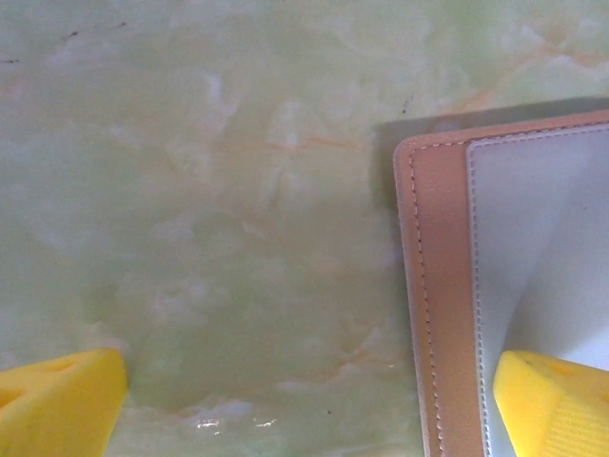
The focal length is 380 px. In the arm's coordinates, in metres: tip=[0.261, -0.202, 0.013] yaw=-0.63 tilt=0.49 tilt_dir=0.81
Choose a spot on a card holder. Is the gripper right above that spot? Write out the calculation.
Card holder: at (504, 204)
Where the gripper would land: (308, 342)
Offset right in the picture ≈ 0.049 m
Offset up in the picture ≈ 0.036 m
Picture right, in the arm's axes = (cos(yaw), sin(yaw)) = (cos(-0.63), sin(-0.63)) = (0.808, -0.589)
Picture up, in the arm's axes = (-sin(yaw), cos(yaw)) = (0.589, 0.808)
Move = offset right × picture right + offset up × picture up = 0.049 × (0.808, -0.589) + 0.036 × (0.589, 0.808) = (0.061, 0.000) m
Goal = tip + move = (0.261, -0.202) + (0.061, 0.000) = (0.322, -0.202) m
Length of the move = √(0.061² + 0.000²) = 0.061 m
Lined up (within 0.02 m)? 0.061 ≥ 0.02, so no
